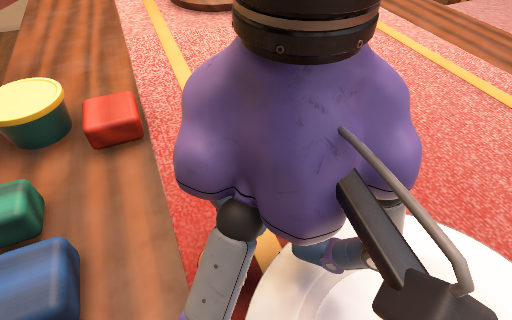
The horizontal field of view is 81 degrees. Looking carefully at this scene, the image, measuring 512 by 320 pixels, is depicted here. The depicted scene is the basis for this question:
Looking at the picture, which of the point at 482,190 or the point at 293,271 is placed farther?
the point at 482,190

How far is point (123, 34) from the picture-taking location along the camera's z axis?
2.093 ft

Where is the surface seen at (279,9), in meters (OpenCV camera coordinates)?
(0.008, -0.050, 0.099)

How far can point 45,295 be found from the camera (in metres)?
0.233

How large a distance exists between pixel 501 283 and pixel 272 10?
0.293 metres

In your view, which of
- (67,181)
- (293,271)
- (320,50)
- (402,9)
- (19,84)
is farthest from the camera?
(402,9)

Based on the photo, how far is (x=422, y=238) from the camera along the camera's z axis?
27.9 centimetres

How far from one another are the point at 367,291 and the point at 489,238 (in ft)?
0.487

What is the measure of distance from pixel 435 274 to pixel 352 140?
0.751ft

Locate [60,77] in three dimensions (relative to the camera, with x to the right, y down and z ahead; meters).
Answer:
(-0.348, -0.147, 0.533)

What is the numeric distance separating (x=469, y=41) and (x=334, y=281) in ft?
2.054

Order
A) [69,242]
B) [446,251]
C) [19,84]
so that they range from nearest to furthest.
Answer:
[446,251] → [69,242] → [19,84]

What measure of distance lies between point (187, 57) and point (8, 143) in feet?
1.019

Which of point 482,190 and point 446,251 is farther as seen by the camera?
point 482,190

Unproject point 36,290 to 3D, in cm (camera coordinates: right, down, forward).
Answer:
(-17.3, 10.3, 23.6)

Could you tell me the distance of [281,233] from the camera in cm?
12.7

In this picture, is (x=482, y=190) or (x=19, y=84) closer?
(x=482, y=190)

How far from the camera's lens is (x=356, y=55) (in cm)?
12.1

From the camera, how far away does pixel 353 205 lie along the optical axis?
4.23 inches

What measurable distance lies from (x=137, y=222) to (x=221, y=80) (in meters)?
0.247

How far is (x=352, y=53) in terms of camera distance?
0.117m

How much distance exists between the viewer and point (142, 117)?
0.453 m

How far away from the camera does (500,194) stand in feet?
1.107
